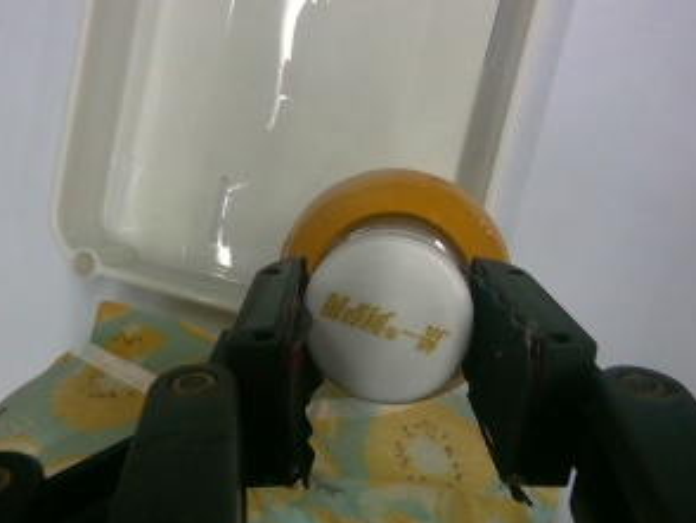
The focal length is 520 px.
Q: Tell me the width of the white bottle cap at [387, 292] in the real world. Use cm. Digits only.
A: 2.9
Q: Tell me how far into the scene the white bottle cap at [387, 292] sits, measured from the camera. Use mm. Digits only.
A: 92
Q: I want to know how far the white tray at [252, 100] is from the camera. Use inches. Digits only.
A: 10.5
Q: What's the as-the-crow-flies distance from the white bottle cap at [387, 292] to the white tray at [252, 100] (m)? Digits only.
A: 0.207
